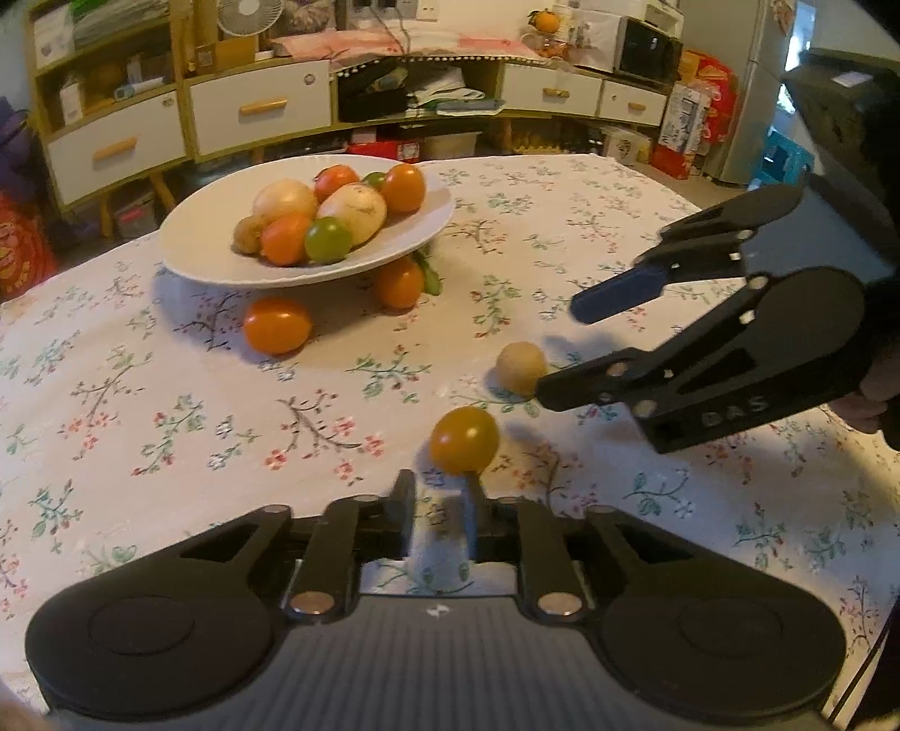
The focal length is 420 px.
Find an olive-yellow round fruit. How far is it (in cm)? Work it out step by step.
Pixel: (520, 361)
Edges: (506, 390), (535, 344)
Size in pixels = sqrt((535 - 506)^2 + (390 - 344)^2) = 54 px
Actual size ≈ 2.7 cm
Distance from the camera = focal length * actual size / size in pixels = 420 * 2.7 / 54 = 21.0 cm
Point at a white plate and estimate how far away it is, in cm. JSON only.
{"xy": [195, 234], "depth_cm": 24.7}
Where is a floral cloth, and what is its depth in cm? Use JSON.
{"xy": [145, 427], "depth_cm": 17.6}
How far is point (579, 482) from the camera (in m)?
0.177
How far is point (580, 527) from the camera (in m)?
0.092
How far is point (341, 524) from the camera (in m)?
0.091
